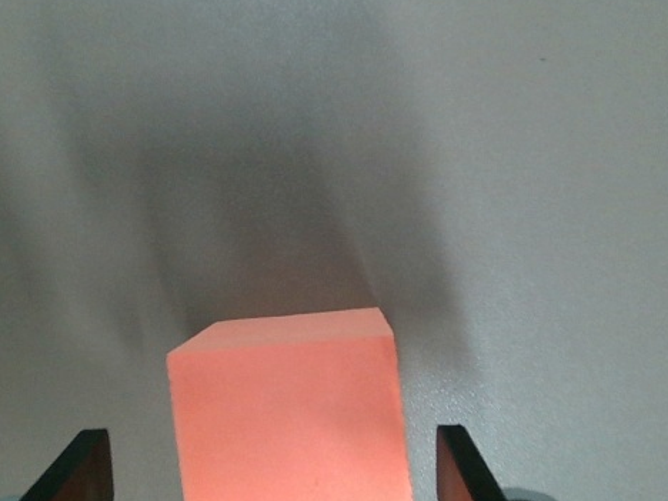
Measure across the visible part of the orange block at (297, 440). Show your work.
True size ≈ 6.1 cm
Endpoints: (178, 455), (404, 428)
Size in pixels = √((404 − 178)² + (455 − 428)²) = 228 px
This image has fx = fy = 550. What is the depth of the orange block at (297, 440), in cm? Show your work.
Distance = focal length × true size ÷ size in pixels = 550 × 6.1 ÷ 228 = 14.7 cm
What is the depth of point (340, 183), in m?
0.204
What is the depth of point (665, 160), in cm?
19.7
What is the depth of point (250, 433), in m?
0.146
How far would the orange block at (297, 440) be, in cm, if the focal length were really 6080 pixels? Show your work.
Distance = focal length × true size ÷ size in pixels = 6080 × 6.1 ÷ 228 = 162.7 cm
